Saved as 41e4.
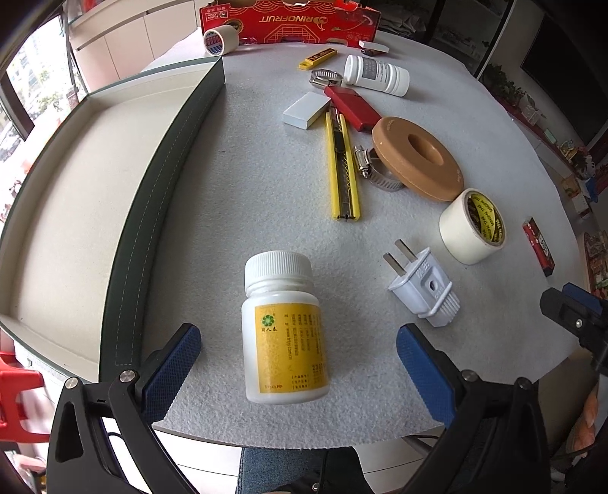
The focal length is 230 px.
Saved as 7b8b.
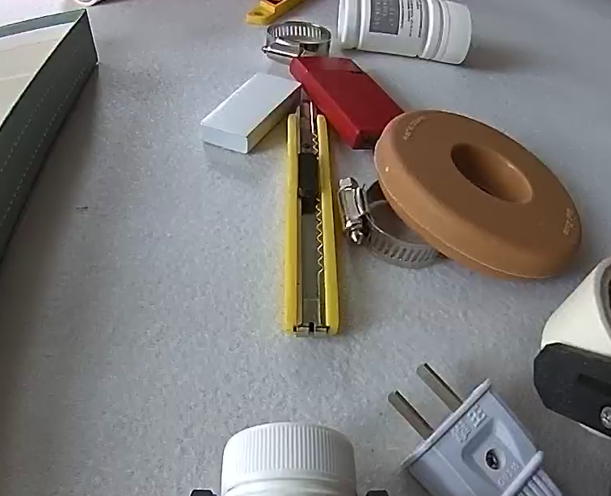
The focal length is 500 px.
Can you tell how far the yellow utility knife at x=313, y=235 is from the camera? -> approx. 0.170 meters
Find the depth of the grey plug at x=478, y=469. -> approx. 0.111 meters
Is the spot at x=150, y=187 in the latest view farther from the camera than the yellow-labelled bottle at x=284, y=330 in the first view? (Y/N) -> Y
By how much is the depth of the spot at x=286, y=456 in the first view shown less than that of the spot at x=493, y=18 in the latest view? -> 0.166 meters
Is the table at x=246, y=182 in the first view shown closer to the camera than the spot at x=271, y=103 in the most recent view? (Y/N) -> Y
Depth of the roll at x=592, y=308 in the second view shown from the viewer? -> approx. 0.116 meters
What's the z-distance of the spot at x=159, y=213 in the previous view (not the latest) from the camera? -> approx. 0.127 meters
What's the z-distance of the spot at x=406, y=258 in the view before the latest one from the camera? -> approx. 0.136 meters
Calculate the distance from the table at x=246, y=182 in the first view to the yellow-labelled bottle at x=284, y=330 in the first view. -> approx. 0.105 meters
